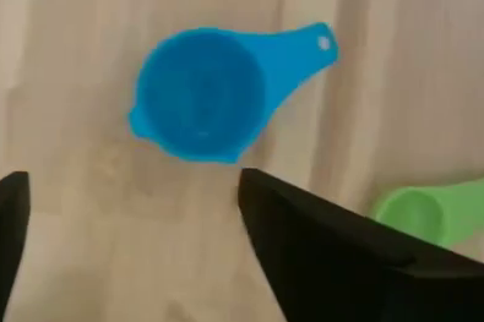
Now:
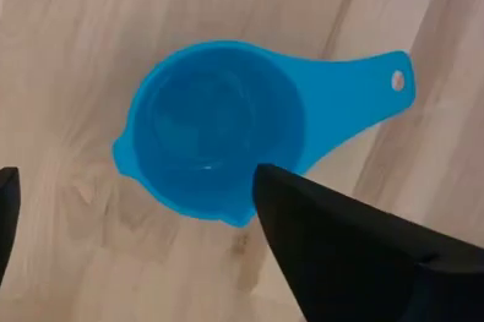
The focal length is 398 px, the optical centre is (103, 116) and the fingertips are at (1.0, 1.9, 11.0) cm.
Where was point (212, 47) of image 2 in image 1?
[190, 33]
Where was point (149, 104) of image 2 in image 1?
[151, 80]
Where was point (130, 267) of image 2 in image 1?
[152, 230]
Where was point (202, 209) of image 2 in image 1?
[202, 153]
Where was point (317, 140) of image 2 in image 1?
[274, 92]
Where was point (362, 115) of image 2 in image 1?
[302, 69]
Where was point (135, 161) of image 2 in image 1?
[147, 123]
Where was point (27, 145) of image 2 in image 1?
[57, 138]
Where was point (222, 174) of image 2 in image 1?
[212, 127]
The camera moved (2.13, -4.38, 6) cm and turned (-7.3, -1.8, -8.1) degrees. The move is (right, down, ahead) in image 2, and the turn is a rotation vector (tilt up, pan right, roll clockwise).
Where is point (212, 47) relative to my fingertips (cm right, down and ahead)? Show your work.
In image 1: (190, 33)
Lens distortion: small
Without the rotation = (190, 33) rotated by (7.3, 1.8, 8.1) degrees = (221, -8)
Parallax in y = -8 - 47 = -55 px
Pixels from centre = -8 - 116 = -124 px
Depth = (focal length * move down - pixels from centre * move ahead) / parallax = (398 * (-4.38) - (-124) * 6) / (-55) = (-1743.24 - (-744)) / (-55) = -999.24 / (-55) = 18.2 cm
Right of the camera = (x - centre x) * depth / focal length = (212 - 103) * 18.2 / 398 = 5.0 cm
Down from the camera = (y - centre y) * depth / focal length = (47 - 116) * 18.2 / 398 = -3.2 cm
From the fingertips = (right, down, depth) - fingertips = (5.0, -3.2, 18.2) - (1.0, 1.9, 11.0) = (4.0, -5.1, 7.2) cm
Would the fingertips close on that exact spot? no
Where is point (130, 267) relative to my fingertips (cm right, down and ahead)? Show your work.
In image 1: (152, 230)
Lens distortion: small
Without the rotation = (152, 230) rotated by (7.3, 1.8, 8.1) degrees = (150, 184)
Parallax in y = 184 - 267 = -83 px
Pixels from centre = 184 - 116 = 68 px
Depth = (focal length * move down - pixels from centre * move ahead) / parallax = (398 * (-4.38) - 68 * 6) / (-83) = (-1743.24 - 408) / (-83) = -2151.24 / (-83) = 25.9 cm
Right of the camera = (x - centre x) * depth / focal length = (130 - 103) * 25.9 / 398 = 1.8 cm
Down from the camera = (y - centre y) * depth / focal length = (267 - 116) * 25.9 / 398 = 9.8 cm
From the fingertips = (right, down, depth) - fingertips = (1.8, 9.8, 25.9) - (1.0, 1.9, 11.0) = (0.8, 7.9, 14.9) cm
Would the fingertips close on that exact spot? no
